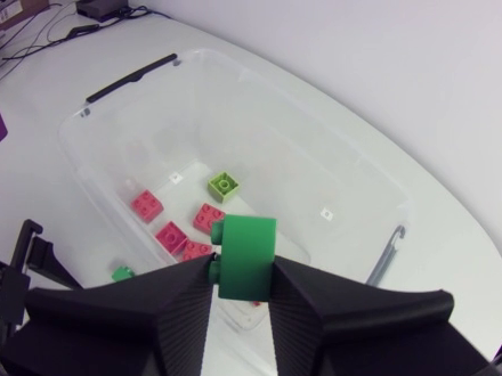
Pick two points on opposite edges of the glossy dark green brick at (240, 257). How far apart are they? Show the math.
Actual size ≈ 3.2 cm
Edges: (238, 299), (244, 215)
Size in the image = √((244 - 238)² + (299 - 215)²) = 84 px
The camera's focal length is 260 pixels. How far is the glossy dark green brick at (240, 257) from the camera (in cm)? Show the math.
Depth = focal length · actual size / size in the image = 260 · 3.2 / 84 = 9.9 cm
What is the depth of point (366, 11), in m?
0.35
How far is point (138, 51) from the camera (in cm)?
53.8
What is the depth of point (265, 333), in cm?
28.4
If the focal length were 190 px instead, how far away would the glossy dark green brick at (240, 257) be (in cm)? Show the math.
Depth = focal length · actual size / size in the image = 190 · 3.2 / 84 = 7.2 cm
